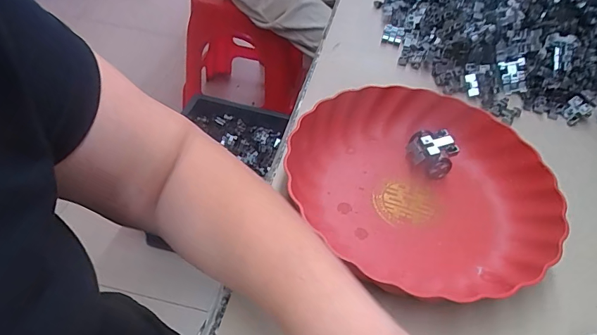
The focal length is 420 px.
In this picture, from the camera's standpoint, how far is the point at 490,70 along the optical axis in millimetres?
568

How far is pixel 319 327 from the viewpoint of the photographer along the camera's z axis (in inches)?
8.79

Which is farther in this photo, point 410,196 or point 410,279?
point 410,196

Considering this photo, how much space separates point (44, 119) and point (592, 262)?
452 millimetres

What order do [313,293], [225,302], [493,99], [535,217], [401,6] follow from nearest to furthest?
[313,293] → [225,302] → [535,217] → [493,99] → [401,6]

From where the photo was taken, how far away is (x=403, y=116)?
19.06 inches

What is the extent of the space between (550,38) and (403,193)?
35.7 centimetres

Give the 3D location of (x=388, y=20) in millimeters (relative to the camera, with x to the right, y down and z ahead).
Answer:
(145, -239, 683)

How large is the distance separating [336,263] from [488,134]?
0.291 meters

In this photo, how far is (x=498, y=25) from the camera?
0.576 meters

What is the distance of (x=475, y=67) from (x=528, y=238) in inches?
11.18

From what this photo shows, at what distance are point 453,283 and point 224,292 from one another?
19.0 cm

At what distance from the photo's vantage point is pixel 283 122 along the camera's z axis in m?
1.344

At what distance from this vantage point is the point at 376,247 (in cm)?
37.7

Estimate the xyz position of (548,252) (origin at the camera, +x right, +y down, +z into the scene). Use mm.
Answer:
(205, 70, 347)

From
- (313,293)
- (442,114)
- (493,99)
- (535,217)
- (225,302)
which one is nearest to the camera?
(313,293)

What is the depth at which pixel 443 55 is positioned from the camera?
23.51 inches

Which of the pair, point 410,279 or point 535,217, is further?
point 535,217

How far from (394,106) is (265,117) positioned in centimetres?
91.3

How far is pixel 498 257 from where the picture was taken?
1.245 ft

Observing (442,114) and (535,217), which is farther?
(442,114)

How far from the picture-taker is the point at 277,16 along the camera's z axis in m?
1.171

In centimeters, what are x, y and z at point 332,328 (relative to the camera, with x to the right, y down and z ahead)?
(1.8, 8.5, 22.2)
